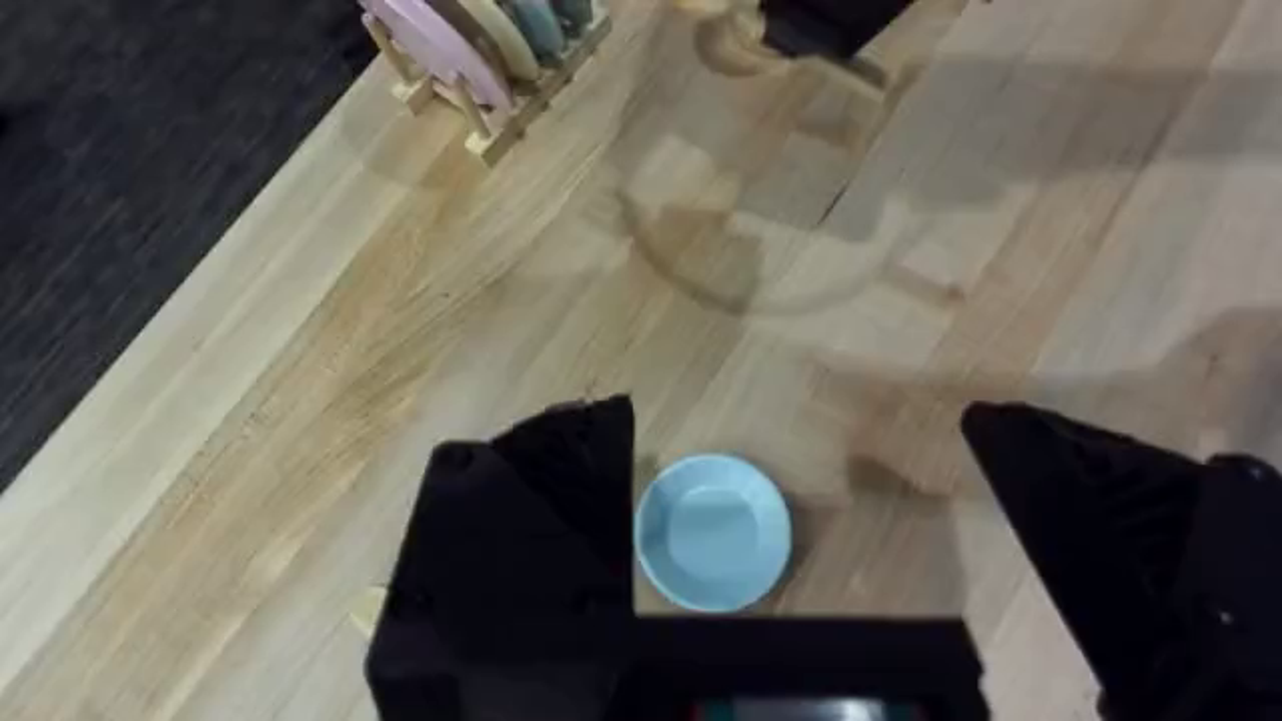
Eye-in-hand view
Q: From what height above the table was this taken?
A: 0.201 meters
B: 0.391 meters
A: B
